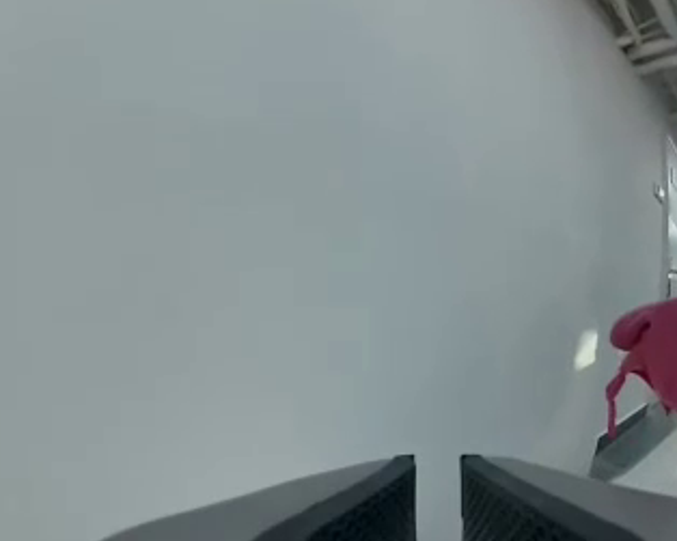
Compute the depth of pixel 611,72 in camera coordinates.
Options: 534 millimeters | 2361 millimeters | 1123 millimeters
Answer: 1123 millimeters
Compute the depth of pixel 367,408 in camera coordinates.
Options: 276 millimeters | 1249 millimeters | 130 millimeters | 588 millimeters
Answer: 588 millimeters
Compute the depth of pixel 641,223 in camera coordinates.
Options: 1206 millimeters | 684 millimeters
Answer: 1206 millimeters
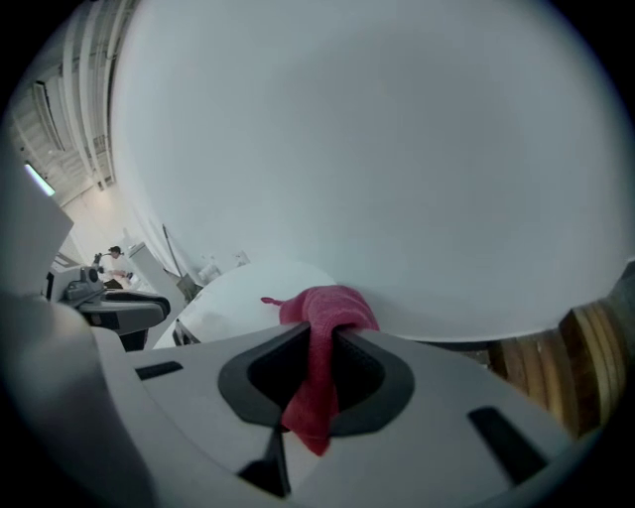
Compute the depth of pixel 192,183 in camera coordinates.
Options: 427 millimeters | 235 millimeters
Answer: 427 millimeters
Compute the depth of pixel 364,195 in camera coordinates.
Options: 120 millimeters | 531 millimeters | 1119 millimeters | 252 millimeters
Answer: 252 millimeters
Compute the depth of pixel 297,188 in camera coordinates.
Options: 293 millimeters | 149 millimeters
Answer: 293 millimeters
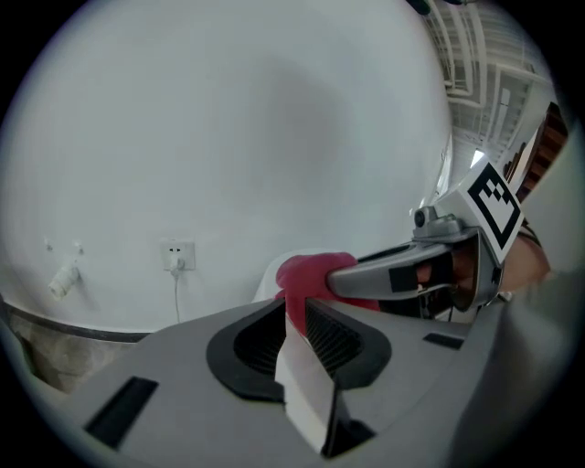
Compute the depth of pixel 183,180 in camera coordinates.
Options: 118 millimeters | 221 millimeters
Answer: 221 millimeters
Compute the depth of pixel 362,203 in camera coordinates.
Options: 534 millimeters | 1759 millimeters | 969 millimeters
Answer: 534 millimeters
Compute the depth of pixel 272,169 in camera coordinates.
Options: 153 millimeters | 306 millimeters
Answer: 306 millimeters
